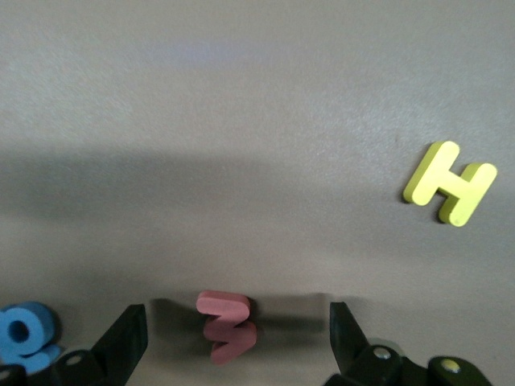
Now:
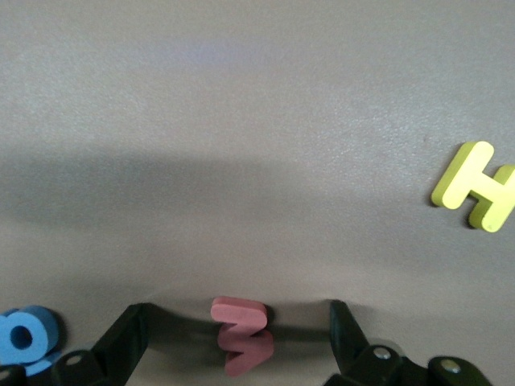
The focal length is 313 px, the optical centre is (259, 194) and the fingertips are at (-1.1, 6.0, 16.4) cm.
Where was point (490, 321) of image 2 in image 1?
[459, 309]
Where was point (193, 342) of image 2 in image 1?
[181, 332]
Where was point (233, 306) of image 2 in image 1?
[217, 299]
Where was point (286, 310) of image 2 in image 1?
[267, 303]
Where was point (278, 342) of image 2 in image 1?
[260, 332]
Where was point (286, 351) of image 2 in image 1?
[269, 340]
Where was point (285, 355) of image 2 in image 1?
[267, 344]
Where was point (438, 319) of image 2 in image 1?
[411, 308]
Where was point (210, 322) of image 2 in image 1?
[196, 314]
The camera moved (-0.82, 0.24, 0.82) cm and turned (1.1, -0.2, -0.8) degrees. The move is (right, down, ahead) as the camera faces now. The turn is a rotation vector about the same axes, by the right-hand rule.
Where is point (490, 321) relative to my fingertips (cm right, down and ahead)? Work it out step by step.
Same point in image 1: (459, 309)
Lens distortion: small
Corrected for the turn = (459, 309) rotated by (-1.1, 0.2, 0.8) degrees = (460, 319)
Disparity in x = 460 - 490 = -30 px
Pixels from centre = 460 - 259 = 201 px
Depth = (focal length · move right - pixels from centre · move ahead) / disparity = (313 · (-0.82) - 201 · 0.82) / (-30) = (-256.66 - 164.82) / (-30) = -421.48 / (-30) = 14.0 cm
Right of the camera ≈ 10.5 cm
Down from the camera ≈ 5.8 cm
From the fingertips = (right, down, depth) - fingertips = (10.5, 5.8, 14.0) - (-1.1, 6.0, 16.4) = (11.6, -0.2, -2.4) cm
Between the fingers? no
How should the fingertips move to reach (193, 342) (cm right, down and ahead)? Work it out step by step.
Same point in image 1: (181, 332)
Lens distortion: small
Corrected for the turn = (181, 332) rotated by (-1.1, 0.2, 0.8) degrees = (180, 338)
Disparity in x = 180 - 193 = -13 px
Pixels from centre = 180 - 259 = -79 px
Depth = (focal length · move right - pixels from centre · move ahead) / disparity = (313 · (-0.82) - (-79) · 0.82) / (-13) = (-256.66 - (-64.78)) / (-13) = -191.88 / (-13) = 14.8 cm
Right of the camera = (x - centre x) · depth / focal length = (193 - 259) · 14.8 / 313 = -3.1 cm
Down from the camera = (y - centre y) · depth / focal length = (342 - 194) · 14.8 / 313 = 7.0 cm
From the fingertips = (right, down, depth) - fingertips = (-3.1, 7.0, 14.8) - (-1.1, 6.0, 16.4) = (-2.0, 1.0, -1.6) cm
Between the fingers? maybe
